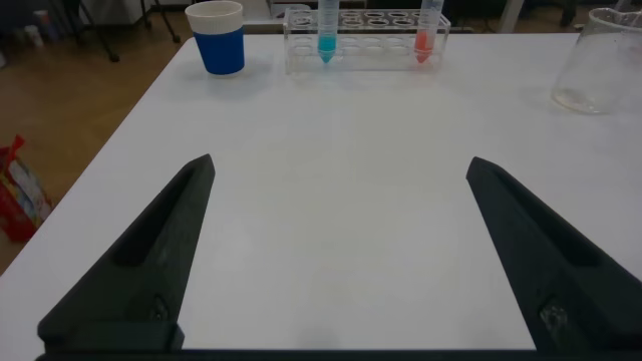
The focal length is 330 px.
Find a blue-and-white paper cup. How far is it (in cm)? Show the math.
Pixel: (224, 51)
Edges: (196, 39), (242, 37)
Size in pixels = √((242 − 196)² + (39 − 37)²) = 46 px
Actual size ≈ 6.2 cm
Distance from the camera = focal length × actual size ÷ size in pixels = 330 × 6.2 ÷ 46 = 44.5 cm
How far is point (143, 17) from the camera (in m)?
2.754
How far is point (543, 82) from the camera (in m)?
0.479
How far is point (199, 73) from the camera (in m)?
0.496
